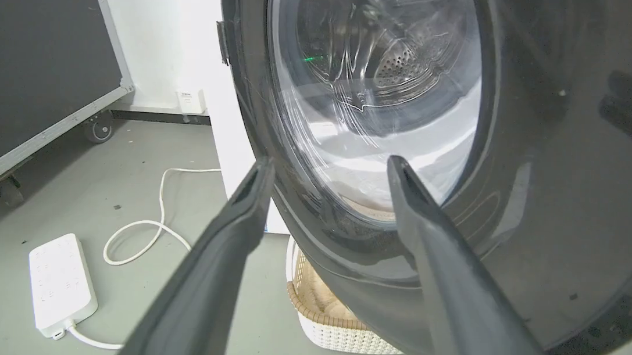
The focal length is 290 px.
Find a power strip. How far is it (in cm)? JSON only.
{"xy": [64, 299], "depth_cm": 53.3}
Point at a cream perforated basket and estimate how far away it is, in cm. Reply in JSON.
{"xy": [343, 335], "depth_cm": 43.1}
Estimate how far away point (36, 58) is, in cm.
75.1
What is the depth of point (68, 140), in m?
1.078
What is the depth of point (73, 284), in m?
0.561
